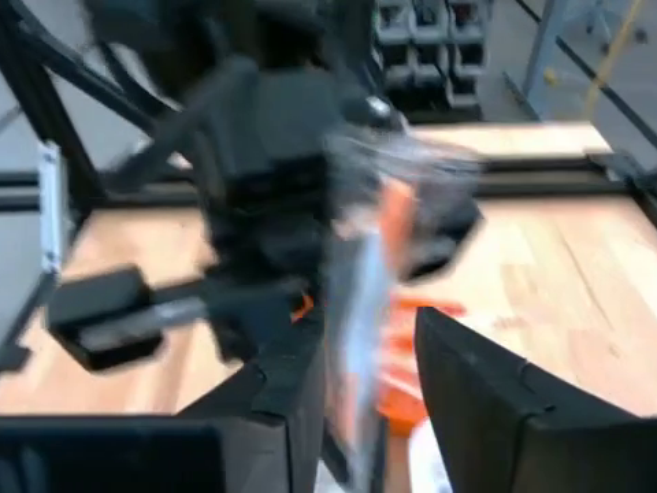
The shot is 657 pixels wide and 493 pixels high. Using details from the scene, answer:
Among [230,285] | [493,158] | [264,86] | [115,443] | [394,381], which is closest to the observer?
[115,443]

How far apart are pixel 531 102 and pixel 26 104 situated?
2.483 meters

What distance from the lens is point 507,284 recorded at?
18.97 inches

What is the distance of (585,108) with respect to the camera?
236.2cm

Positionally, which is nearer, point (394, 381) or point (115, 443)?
point (115, 443)

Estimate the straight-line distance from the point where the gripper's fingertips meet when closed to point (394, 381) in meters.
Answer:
0.266

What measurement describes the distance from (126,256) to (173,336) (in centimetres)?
14.5

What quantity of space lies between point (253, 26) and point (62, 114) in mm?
432

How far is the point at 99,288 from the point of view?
15.4 cm

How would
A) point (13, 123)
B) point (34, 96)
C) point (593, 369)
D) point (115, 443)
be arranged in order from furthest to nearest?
point (13, 123), point (34, 96), point (593, 369), point (115, 443)

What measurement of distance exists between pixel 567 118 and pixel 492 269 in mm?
2194

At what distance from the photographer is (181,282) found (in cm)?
18.3

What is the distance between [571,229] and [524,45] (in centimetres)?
285.0

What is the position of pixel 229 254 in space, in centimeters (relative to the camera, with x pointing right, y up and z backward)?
(-4.0, -0.3, -17.7)

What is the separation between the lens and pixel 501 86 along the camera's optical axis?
2486 mm

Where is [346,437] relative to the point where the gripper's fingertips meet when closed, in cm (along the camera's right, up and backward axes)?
(-0.4, -4.6, -4.1)

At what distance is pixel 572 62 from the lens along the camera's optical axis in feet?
9.114

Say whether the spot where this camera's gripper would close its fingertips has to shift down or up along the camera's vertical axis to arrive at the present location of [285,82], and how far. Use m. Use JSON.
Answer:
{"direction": "up", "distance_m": 0.075}

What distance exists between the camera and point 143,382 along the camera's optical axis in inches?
16.22

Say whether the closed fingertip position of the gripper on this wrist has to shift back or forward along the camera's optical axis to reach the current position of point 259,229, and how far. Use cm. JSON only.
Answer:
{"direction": "forward", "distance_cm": 6.4}

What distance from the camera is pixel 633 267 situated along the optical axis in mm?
490

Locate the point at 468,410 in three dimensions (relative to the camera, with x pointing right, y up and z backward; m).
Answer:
(0.024, -0.028, -0.074)

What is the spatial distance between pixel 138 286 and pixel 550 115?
101.76 inches

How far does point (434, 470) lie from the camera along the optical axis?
11.18 inches

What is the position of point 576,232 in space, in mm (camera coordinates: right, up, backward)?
(301, 17, -533)

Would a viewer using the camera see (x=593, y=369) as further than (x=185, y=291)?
Yes

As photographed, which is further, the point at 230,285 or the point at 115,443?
the point at 230,285
